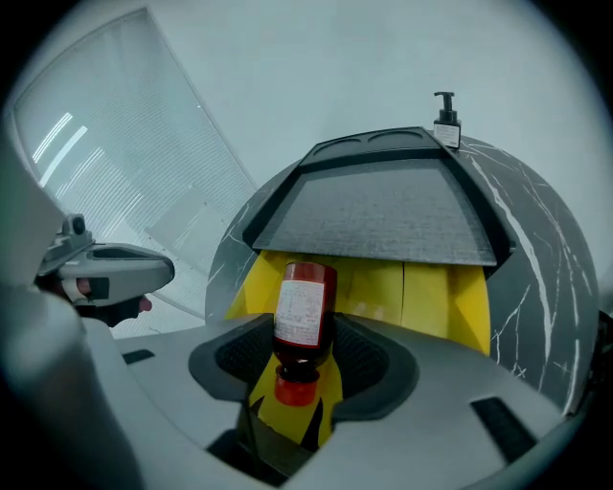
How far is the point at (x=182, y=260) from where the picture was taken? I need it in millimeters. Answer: 702
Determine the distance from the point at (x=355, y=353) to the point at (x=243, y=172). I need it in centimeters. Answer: 122.5
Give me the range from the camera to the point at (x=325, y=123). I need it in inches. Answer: 23.4
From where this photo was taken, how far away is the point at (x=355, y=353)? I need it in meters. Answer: 0.066
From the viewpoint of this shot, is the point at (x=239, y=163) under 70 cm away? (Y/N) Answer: N.
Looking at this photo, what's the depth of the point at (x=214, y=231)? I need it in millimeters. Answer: 847
